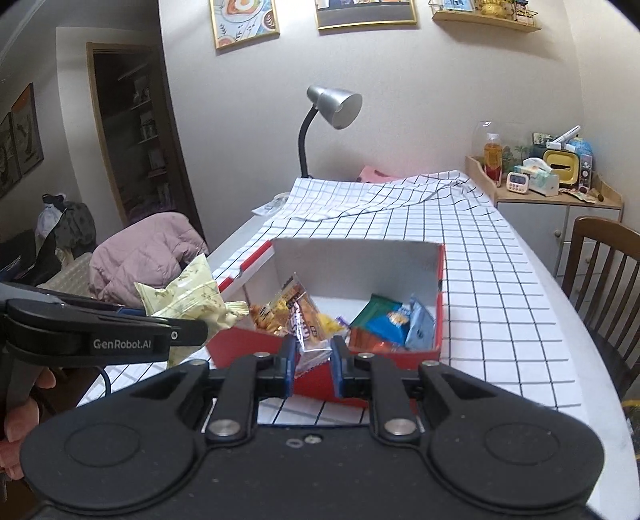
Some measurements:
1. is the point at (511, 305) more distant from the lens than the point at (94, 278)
No
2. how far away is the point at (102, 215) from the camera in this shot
1.769 m
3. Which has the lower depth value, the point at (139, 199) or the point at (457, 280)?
The point at (457, 280)
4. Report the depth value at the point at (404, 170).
1.114 m
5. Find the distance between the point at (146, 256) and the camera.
1.024 m
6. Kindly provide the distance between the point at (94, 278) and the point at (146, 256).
0.257 m
